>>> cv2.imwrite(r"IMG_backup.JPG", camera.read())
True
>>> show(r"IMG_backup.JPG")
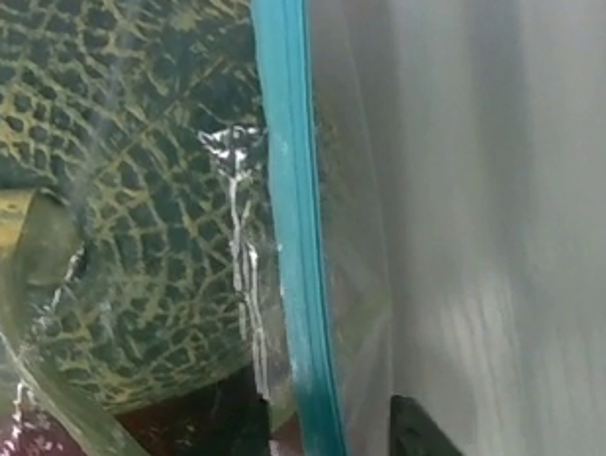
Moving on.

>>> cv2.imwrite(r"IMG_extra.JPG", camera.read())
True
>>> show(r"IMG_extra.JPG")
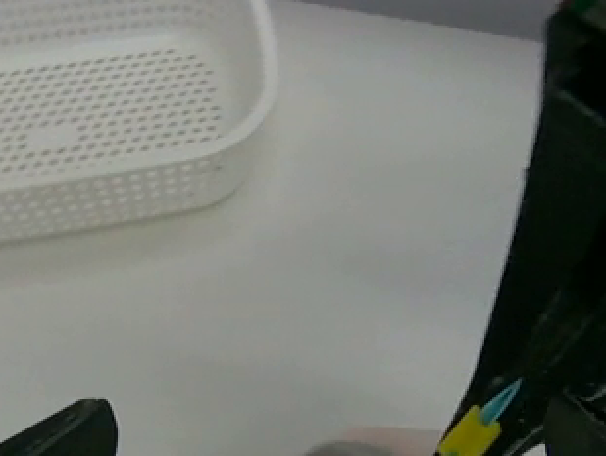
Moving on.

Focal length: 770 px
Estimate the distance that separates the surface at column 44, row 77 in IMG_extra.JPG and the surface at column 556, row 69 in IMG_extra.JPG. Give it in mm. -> 585 millimetres
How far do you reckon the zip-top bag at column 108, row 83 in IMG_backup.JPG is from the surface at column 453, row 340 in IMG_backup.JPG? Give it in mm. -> 112 millimetres
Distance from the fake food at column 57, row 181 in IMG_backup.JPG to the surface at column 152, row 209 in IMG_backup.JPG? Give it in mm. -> 18 millimetres
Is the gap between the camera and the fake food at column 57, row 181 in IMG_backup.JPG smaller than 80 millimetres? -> No
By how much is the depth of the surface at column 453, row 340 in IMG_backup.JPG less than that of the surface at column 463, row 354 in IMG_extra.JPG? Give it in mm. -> 304 millimetres
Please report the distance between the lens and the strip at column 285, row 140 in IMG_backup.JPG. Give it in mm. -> 134 millimetres
